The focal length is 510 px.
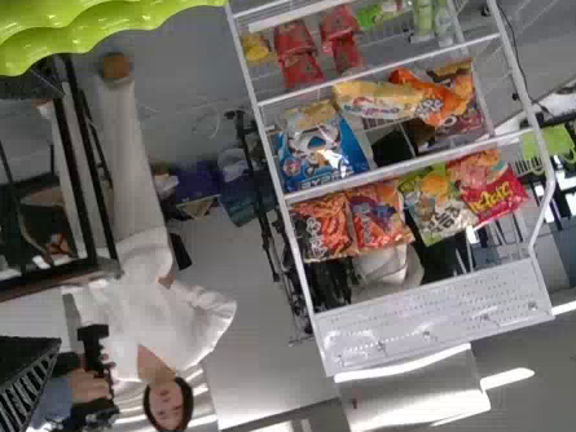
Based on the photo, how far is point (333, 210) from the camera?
154.1 centimetres

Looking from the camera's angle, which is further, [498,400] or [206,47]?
[498,400]

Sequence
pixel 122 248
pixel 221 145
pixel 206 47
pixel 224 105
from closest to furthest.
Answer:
pixel 122 248
pixel 206 47
pixel 224 105
pixel 221 145

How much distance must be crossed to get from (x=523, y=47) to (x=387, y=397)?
261.1cm

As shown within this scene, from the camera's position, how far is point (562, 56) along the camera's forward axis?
3.650m

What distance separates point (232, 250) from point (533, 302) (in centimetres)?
320.9

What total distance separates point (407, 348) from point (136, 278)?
108.7cm

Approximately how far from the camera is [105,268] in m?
1.679

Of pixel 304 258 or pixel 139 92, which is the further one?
pixel 139 92

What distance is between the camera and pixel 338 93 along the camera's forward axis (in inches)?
56.89

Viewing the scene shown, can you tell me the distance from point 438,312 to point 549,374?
4148mm

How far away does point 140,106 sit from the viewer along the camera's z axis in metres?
2.797

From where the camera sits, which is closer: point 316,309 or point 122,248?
point 122,248

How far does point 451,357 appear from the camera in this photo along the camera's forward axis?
3.677 meters

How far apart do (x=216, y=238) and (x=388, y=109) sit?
10.679 ft

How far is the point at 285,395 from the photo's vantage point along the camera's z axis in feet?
14.059

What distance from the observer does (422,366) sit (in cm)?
366.4

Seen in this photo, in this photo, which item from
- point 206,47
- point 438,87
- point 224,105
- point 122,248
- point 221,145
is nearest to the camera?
point 438,87

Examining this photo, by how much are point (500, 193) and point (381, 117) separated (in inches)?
16.78

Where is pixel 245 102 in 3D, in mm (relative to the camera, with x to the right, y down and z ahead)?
(-270, -708, 3170)

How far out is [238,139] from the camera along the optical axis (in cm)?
356.9

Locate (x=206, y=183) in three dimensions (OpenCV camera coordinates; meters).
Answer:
(-0.666, -0.268, 4.095)

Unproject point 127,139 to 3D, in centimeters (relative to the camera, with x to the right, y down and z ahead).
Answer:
(-69.9, -33.6, 215.8)
